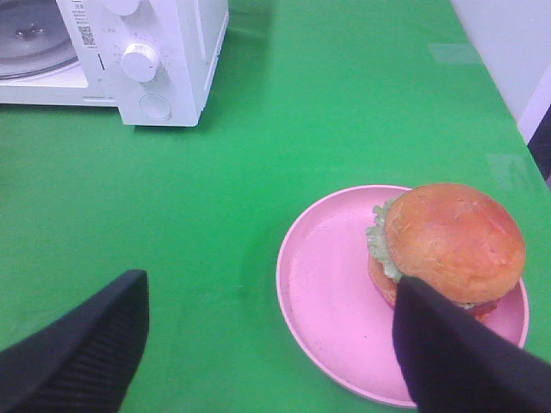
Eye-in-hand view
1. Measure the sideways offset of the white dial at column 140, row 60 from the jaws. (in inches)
5.1 in left
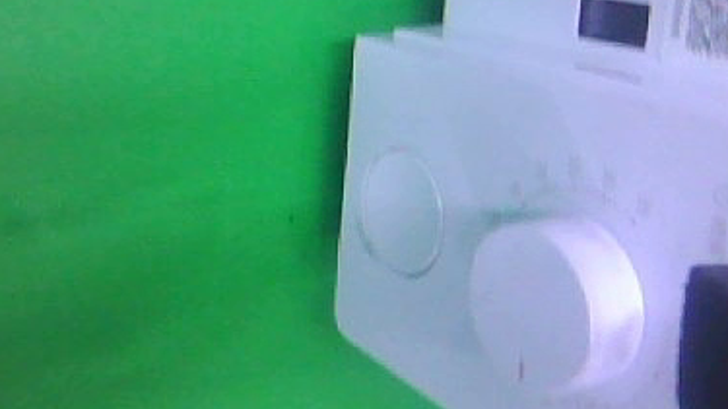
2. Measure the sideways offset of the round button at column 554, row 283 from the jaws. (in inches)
2.1 in right
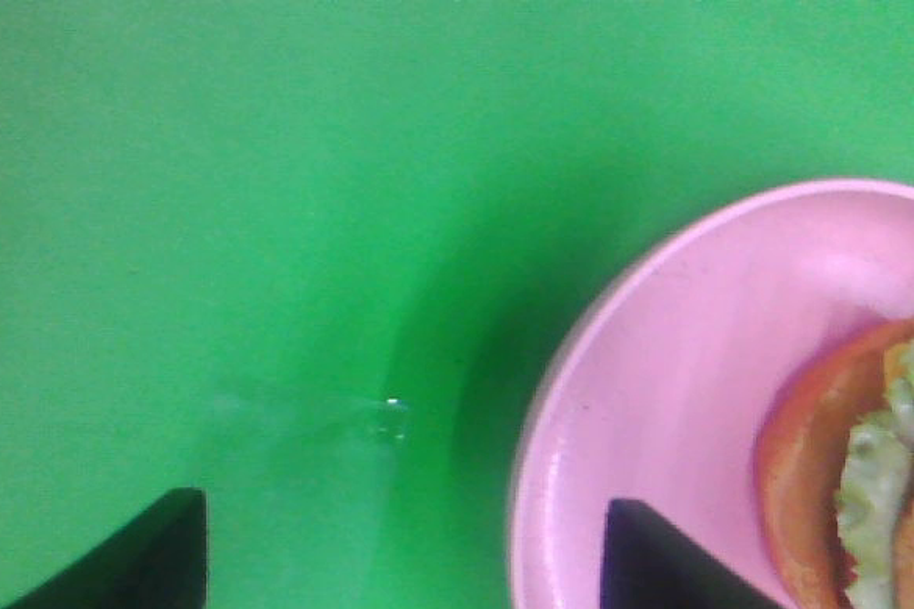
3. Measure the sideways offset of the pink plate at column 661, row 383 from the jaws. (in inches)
2.8 in right
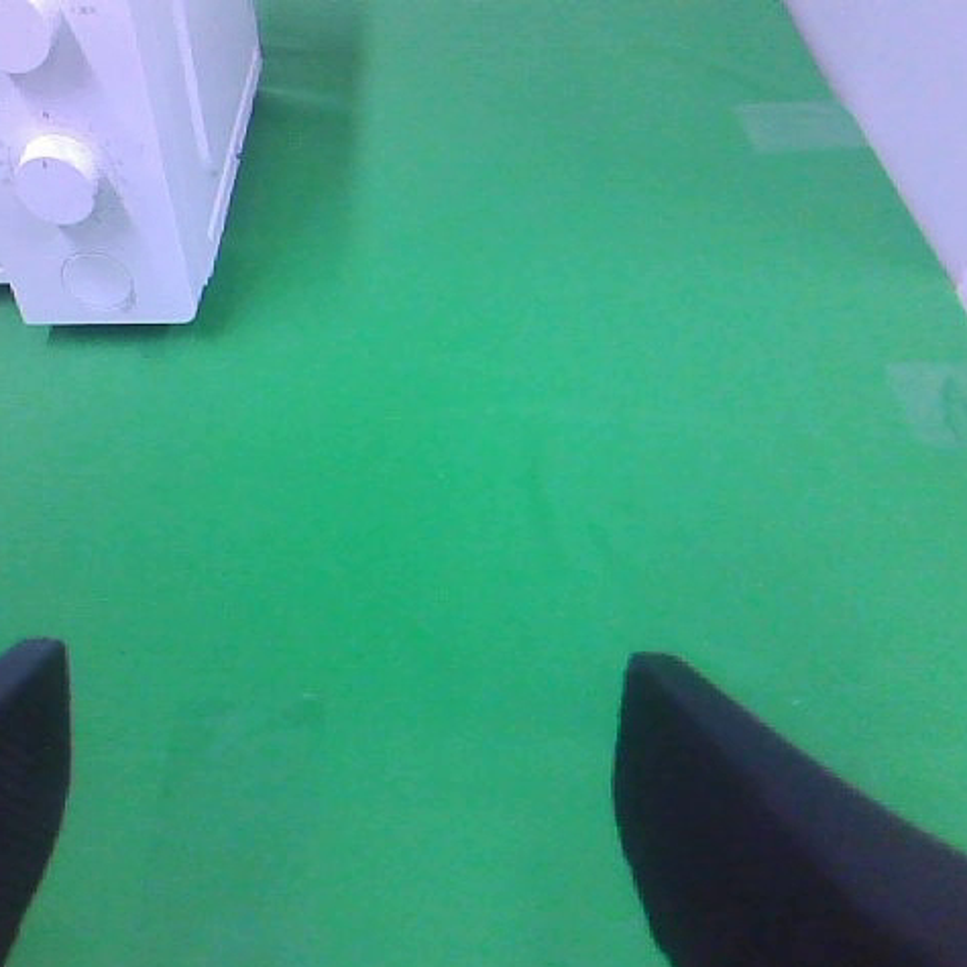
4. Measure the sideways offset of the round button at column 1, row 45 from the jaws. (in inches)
5.2 in left
